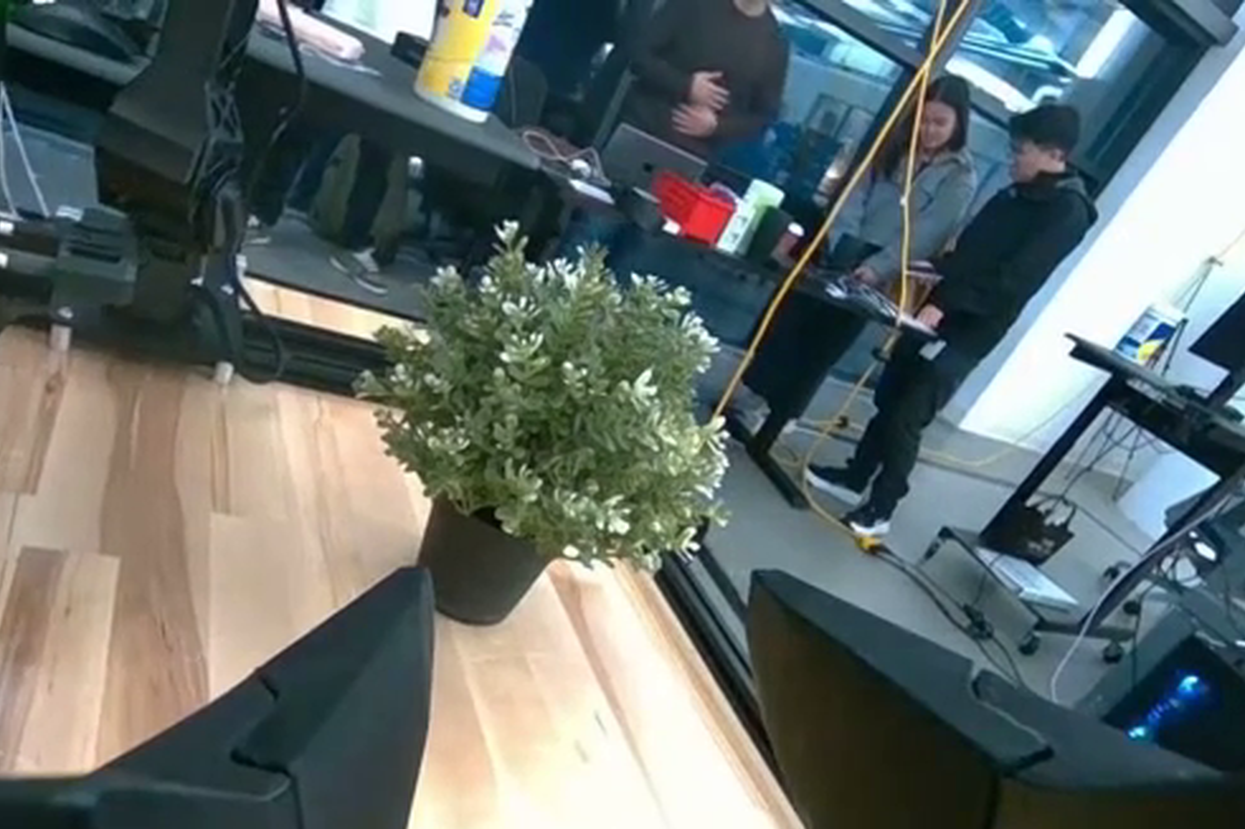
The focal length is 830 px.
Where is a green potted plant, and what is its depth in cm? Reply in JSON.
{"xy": [551, 439], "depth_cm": 40.0}
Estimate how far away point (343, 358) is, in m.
0.671
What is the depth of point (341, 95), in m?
1.019
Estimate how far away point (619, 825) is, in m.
0.408
